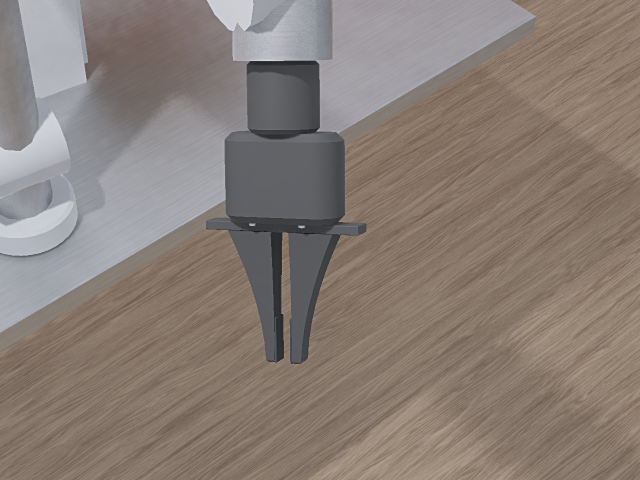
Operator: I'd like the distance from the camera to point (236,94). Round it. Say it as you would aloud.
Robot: One hundred fifty-nine centimetres
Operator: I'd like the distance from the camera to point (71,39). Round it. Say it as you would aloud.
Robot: One hundred fifty-five centimetres
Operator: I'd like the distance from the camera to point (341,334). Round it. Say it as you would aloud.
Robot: Two hundred thirty-five centimetres
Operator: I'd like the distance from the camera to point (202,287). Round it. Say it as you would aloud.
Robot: Two hundred forty-two centimetres
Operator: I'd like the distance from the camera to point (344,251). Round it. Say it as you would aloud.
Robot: Two hundred forty-nine centimetres
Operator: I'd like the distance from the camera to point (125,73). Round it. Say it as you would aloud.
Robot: One hundred sixty-two centimetres
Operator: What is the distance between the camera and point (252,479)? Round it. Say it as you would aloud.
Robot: Two hundred fifteen centimetres
